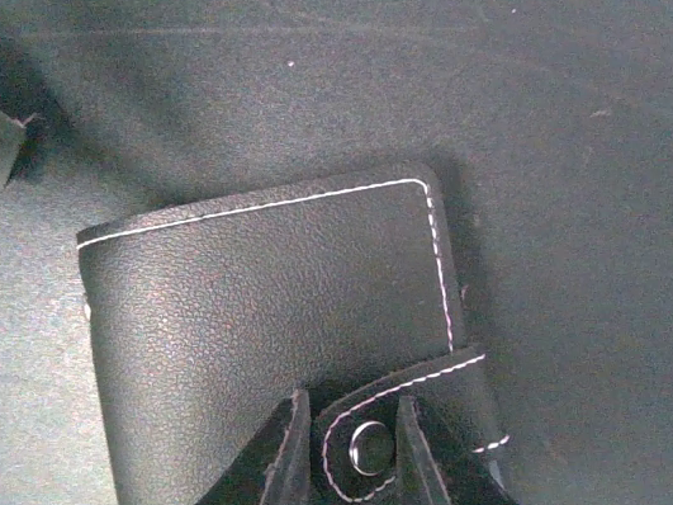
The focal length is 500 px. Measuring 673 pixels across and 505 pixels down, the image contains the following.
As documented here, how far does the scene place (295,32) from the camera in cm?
11.7

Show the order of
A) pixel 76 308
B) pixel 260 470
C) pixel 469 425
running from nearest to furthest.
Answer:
pixel 260 470 → pixel 469 425 → pixel 76 308

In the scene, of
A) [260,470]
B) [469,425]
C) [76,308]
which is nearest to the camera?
[260,470]

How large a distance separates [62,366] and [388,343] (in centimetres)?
8.2

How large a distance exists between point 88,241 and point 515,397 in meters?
0.100

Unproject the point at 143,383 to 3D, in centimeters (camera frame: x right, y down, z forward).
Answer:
(-3.8, 2.6, 9.8)

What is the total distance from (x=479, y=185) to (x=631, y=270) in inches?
1.56

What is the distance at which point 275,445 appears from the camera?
0.070 m

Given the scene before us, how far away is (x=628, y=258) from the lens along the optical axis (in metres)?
0.112

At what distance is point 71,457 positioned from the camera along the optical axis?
122 millimetres

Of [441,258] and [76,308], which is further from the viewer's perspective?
[76,308]

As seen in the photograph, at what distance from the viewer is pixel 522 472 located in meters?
0.114

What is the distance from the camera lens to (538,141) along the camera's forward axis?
0.370 ft

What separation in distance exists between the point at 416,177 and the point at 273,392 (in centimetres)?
5.1

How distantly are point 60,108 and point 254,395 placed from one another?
0.280 ft

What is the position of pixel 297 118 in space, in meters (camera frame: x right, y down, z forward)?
(-0.009, -0.031, 0.117)

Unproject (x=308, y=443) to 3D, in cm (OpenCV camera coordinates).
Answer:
(-0.5, 3.2, 8.2)

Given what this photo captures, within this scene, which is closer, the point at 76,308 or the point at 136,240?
the point at 136,240

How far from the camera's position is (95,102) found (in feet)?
0.395

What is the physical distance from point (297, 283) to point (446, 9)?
0.073 metres

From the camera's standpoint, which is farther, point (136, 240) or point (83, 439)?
point (83, 439)

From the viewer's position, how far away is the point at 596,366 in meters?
0.112

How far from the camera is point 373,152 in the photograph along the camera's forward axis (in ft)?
0.379
